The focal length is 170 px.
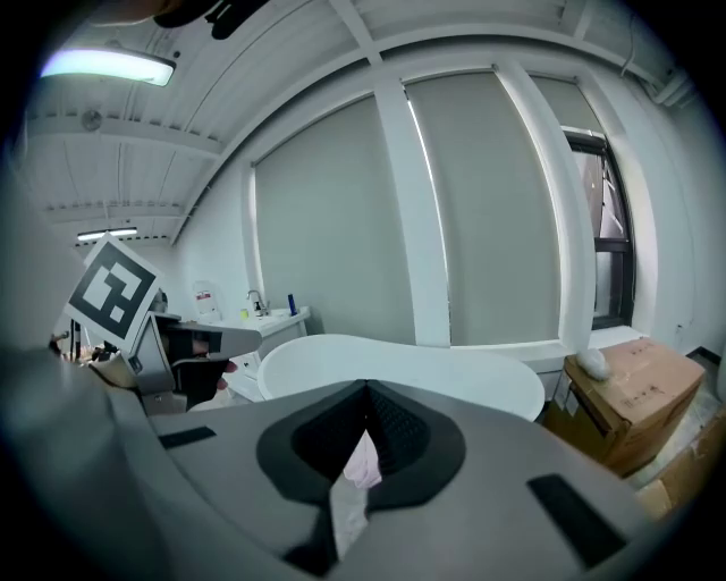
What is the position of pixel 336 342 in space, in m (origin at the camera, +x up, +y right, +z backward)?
(-0.307, -0.203, -1.141)

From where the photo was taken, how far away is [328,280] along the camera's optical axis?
1376 mm

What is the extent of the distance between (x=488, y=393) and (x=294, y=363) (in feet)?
3.68

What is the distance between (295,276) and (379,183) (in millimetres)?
1061

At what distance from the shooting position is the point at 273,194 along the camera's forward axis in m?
1.49

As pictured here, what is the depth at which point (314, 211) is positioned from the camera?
4.334ft

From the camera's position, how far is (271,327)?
3.279 ft

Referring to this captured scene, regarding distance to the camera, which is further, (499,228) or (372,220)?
(372,220)

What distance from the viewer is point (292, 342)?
1002 mm

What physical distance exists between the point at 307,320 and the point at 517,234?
1.74m

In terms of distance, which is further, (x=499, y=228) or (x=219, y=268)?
(x=219, y=268)

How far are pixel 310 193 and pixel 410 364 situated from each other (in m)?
1.54

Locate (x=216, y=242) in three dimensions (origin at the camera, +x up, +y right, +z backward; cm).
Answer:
(75.2, -204.5, -184.0)

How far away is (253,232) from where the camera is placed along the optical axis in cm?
164.8

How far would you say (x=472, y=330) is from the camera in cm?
100.7

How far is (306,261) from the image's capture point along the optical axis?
143.3cm

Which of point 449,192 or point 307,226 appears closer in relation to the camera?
point 449,192
